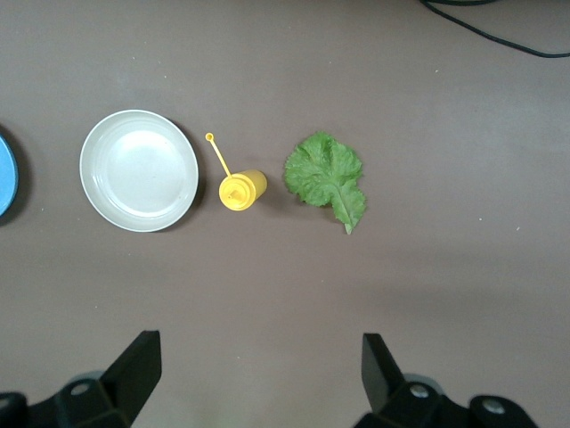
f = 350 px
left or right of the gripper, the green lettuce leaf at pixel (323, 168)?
Confirmed: right.

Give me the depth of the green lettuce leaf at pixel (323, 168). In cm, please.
Close to 56 cm.

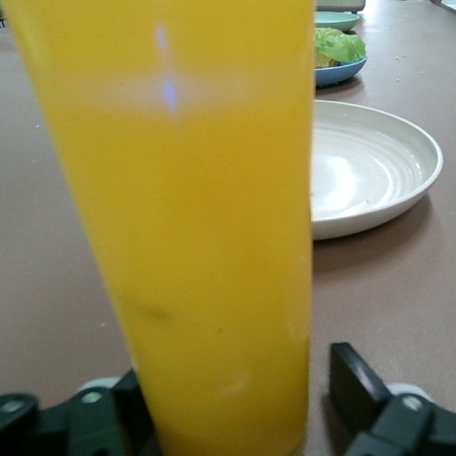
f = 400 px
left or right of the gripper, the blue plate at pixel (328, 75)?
Confirmed: right.

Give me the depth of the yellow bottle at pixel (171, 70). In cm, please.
Close to 5 cm.

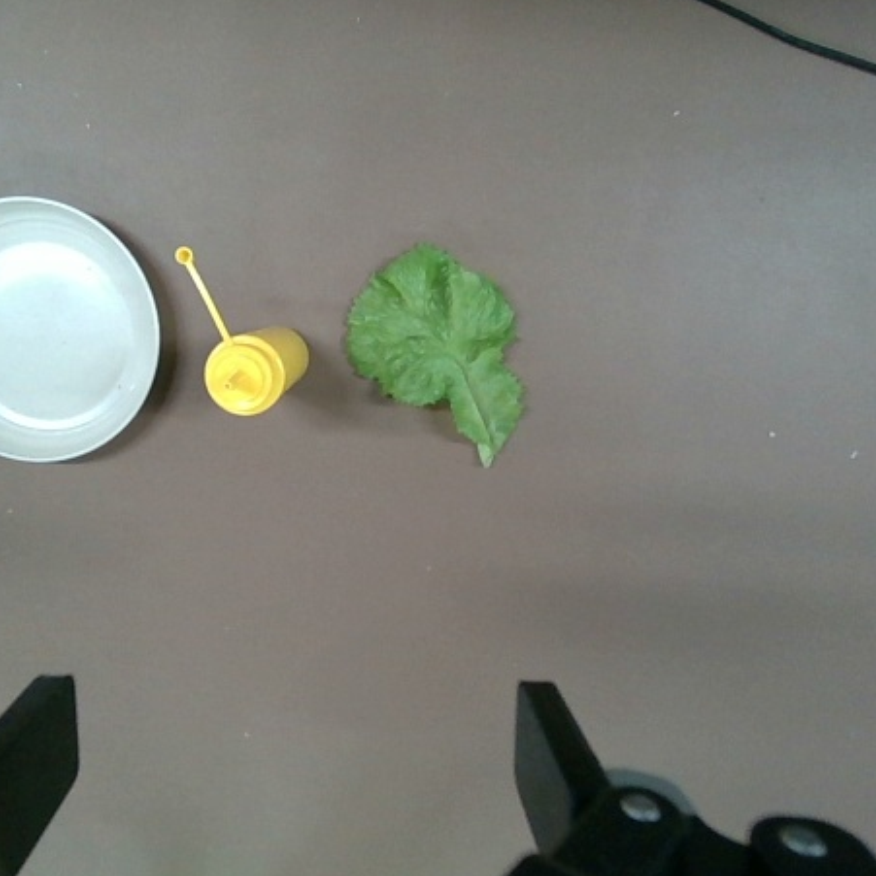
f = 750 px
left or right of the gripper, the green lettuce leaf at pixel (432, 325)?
Confirmed: right.

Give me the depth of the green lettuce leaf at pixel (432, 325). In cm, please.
Close to 56 cm.

